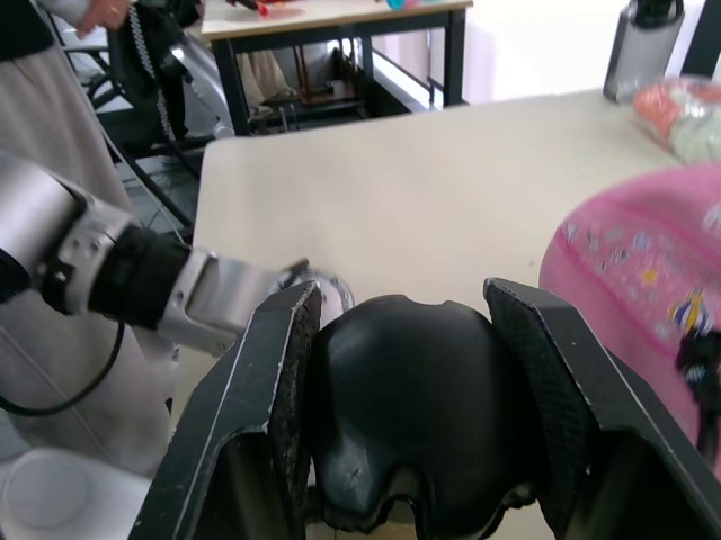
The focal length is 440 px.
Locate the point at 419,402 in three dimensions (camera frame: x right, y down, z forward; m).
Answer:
(0.009, 0.021, 0.068)

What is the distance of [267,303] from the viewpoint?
0.275 ft

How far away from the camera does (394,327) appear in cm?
7.7

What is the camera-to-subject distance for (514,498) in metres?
0.065

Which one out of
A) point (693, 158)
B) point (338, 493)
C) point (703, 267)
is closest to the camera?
point (338, 493)

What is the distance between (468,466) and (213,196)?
53.9 cm

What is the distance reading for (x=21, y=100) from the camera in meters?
0.545

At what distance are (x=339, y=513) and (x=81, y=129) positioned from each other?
2.510ft

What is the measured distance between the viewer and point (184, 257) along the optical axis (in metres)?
0.263

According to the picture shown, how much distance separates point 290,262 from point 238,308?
173mm

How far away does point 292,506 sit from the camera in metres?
0.064

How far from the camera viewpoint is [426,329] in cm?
7.7

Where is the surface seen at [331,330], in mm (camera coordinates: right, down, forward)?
(-5, 12, 85)

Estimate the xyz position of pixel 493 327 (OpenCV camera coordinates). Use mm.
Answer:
(26, 12, 86)

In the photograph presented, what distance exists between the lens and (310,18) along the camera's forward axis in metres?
1.251

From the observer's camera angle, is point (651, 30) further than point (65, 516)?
Yes

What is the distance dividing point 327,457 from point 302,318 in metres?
0.026

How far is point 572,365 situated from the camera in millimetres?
63

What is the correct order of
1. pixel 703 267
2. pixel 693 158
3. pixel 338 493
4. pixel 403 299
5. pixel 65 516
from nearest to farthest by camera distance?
1. pixel 338 493
2. pixel 403 299
3. pixel 703 267
4. pixel 65 516
5. pixel 693 158

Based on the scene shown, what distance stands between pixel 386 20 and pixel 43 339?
3.906 feet

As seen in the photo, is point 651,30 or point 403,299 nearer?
point 403,299
